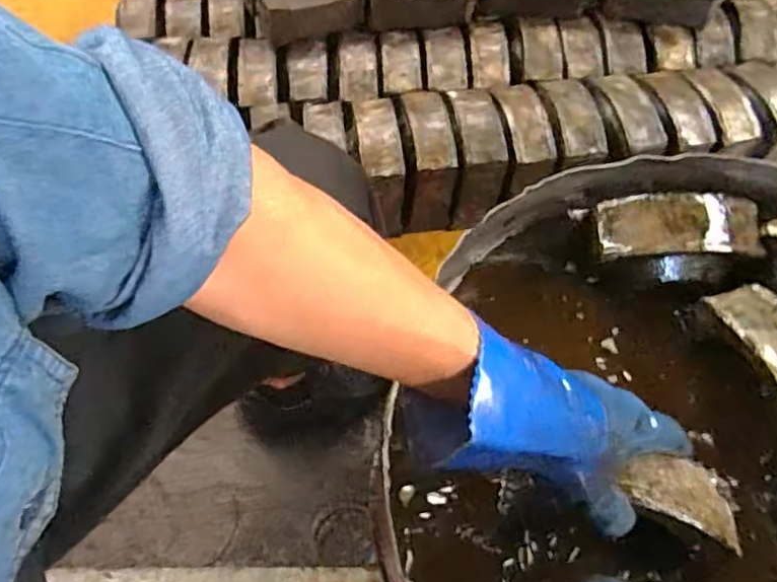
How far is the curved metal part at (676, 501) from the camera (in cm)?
48.8
